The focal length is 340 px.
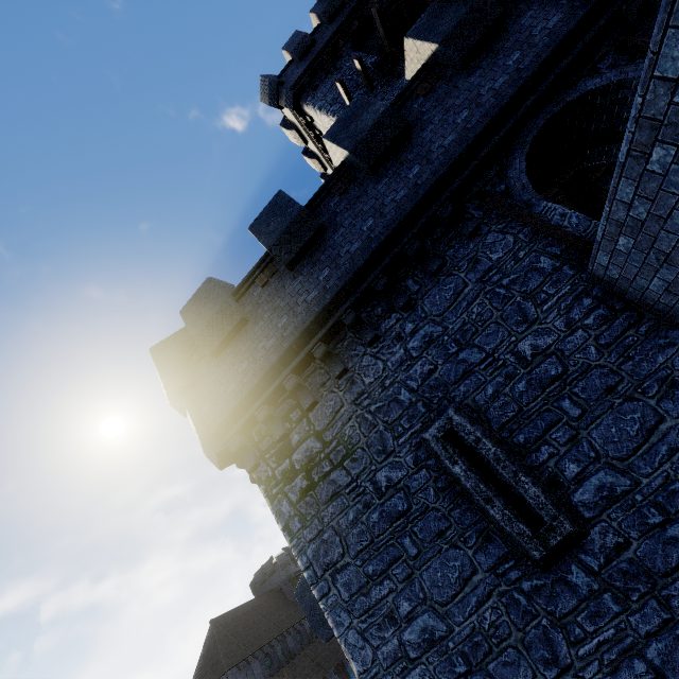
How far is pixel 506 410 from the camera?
18.9ft

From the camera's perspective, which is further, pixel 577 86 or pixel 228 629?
pixel 228 629

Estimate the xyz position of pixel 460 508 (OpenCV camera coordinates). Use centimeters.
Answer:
(202, 282, 565)

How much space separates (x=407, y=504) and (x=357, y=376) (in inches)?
103

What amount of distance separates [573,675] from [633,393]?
12.8 feet

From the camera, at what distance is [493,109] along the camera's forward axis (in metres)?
7.02

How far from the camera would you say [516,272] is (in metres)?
6.33

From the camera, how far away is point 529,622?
190 inches

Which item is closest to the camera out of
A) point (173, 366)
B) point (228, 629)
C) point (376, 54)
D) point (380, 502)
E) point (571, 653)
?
point (571, 653)

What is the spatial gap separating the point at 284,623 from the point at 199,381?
48.3 m

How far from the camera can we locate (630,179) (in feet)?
11.6

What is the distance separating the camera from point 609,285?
541 cm

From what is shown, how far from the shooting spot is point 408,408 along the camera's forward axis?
21.5ft

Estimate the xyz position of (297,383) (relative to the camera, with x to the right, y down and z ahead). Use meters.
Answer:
(-0.94, 0.99, 7.61)

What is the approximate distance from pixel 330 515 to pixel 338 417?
6.18 feet

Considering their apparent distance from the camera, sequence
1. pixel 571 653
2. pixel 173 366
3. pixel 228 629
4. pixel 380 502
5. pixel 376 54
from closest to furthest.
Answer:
1. pixel 571 653
2. pixel 380 502
3. pixel 173 366
4. pixel 376 54
5. pixel 228 629

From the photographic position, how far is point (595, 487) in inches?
193

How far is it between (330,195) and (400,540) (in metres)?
7.74

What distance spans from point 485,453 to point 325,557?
365cm

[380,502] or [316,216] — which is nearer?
[380,502]

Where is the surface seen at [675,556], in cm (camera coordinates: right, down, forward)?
(430, 278, 435)

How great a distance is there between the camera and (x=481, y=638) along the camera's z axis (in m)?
5.04

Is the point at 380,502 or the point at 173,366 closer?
the point at 380,502
